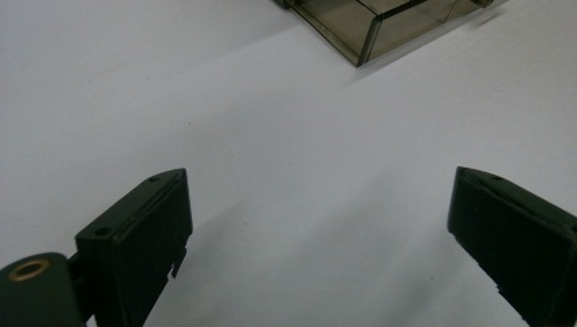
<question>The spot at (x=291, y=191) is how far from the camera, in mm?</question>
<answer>125 mm</answer>
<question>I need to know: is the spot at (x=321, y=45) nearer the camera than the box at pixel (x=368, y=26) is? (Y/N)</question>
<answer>N</answer>
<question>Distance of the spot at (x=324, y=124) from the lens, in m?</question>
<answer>0.145 m</answer>
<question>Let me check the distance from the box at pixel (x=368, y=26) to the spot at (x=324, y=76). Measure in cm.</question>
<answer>3.3 cm</answer>
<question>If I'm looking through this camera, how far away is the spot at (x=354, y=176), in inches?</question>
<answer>5.1 in</answer>
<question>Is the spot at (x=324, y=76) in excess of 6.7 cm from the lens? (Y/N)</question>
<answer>Y</answer>
